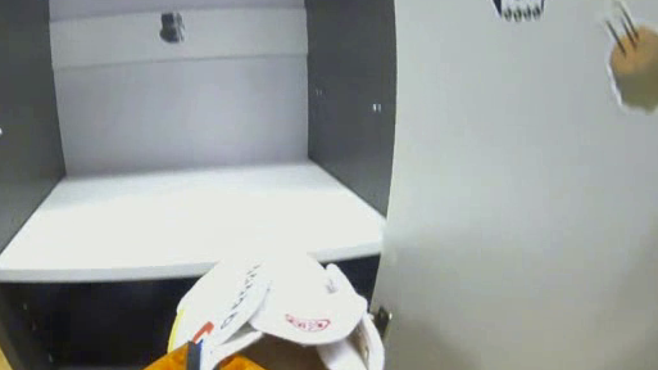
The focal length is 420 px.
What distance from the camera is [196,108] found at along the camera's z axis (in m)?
0.508

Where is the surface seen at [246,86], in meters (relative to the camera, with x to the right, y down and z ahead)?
(-0.102, -0.145, 0.521)

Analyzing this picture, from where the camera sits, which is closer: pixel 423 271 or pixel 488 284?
pixel 488 284

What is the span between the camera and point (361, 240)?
13.11 inches

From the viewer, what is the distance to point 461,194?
24.8 cm

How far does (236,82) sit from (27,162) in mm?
285

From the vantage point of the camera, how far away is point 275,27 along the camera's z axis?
0.508m

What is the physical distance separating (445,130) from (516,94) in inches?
2.55

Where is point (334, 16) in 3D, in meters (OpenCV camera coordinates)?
(0.015, -0.205, 0.421)

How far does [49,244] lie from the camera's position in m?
0.267

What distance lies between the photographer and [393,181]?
12.69 inches

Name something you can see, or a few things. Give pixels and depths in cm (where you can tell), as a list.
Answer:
- pale shelf [181, 220]: 34.6 cm
- white shoe [290, 323]

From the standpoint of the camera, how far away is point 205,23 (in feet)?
1.563

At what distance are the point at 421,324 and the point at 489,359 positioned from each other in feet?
0.257

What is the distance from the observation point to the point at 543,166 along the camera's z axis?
7.29 inches

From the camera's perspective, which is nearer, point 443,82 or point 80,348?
point 443,82

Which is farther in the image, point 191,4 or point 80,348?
point 191,4

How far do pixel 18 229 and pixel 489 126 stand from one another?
1.192 feet
